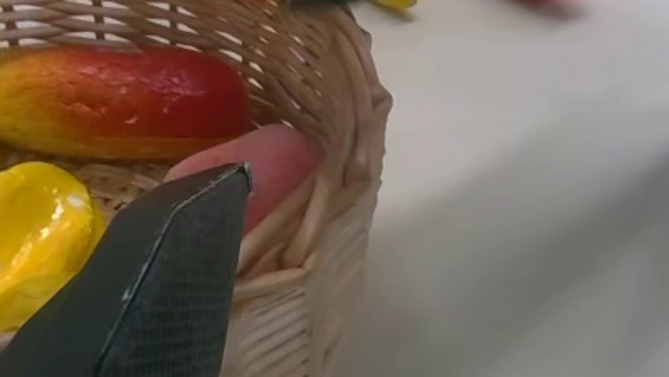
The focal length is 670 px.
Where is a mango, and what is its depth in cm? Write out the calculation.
Pixel: (64, 100)
Edges: (104, 159), (105, 49)
Apparent span = sqrt((105 - 104)**2 + (159 - 49)**2) = 110 px
Actual span ~ 4.8 cm
Distance = focal length * actual span / apparent span = 670 * 4.8 / 110 = 29.2 cm
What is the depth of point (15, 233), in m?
0.223
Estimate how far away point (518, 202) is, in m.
0.319
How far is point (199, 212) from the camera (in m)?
0.082
